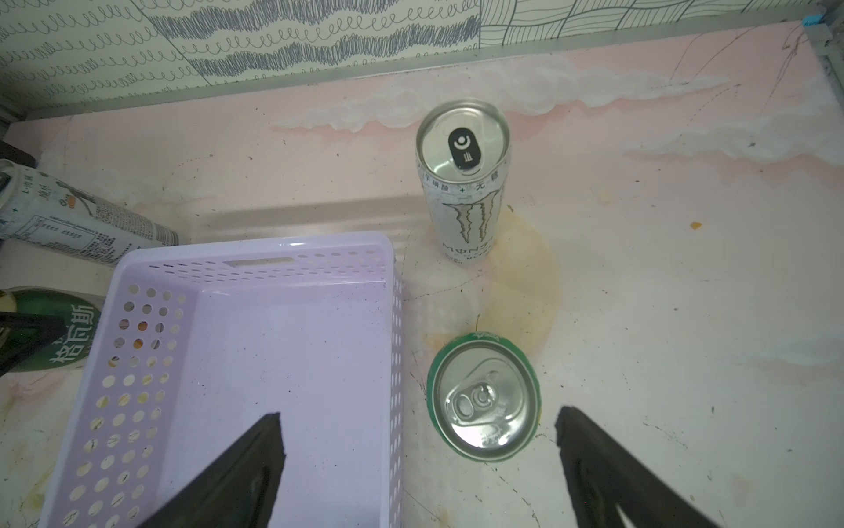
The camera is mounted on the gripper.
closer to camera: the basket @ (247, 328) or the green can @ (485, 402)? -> The green can sits closer.
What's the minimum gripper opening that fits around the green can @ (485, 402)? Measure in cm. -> Just about 6.0 centimetres.
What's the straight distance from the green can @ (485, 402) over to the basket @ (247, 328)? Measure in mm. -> Close to 267 millimetres.
